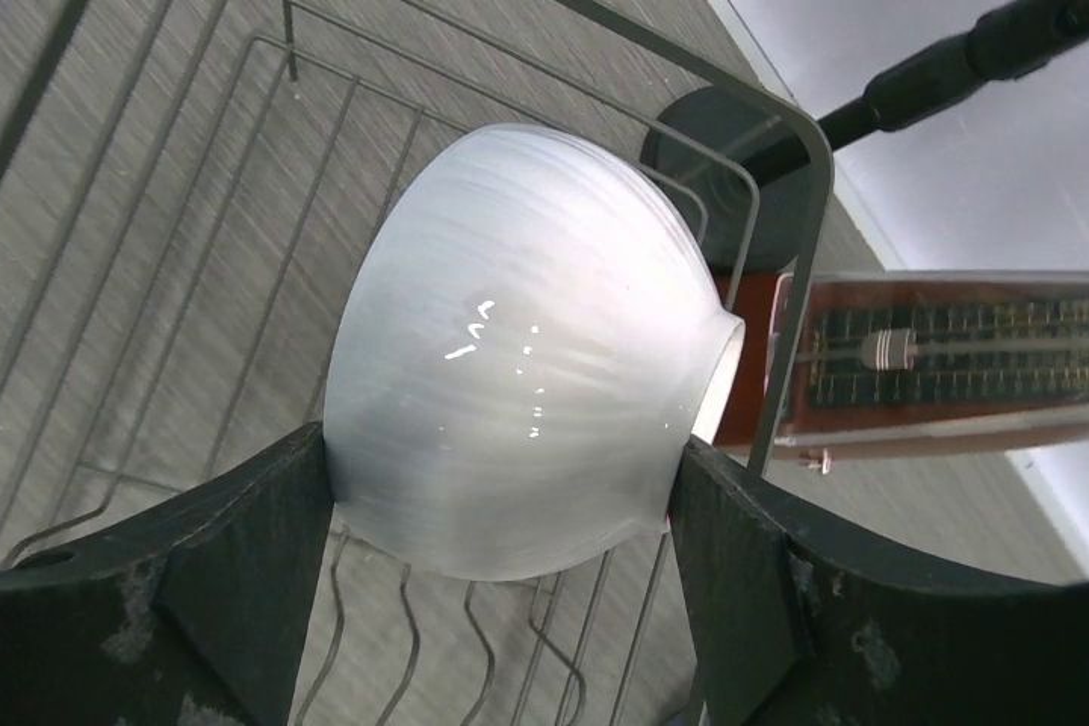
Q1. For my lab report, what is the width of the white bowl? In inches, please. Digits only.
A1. 2.8

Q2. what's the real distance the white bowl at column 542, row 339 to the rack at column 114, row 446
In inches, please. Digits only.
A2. 9.2

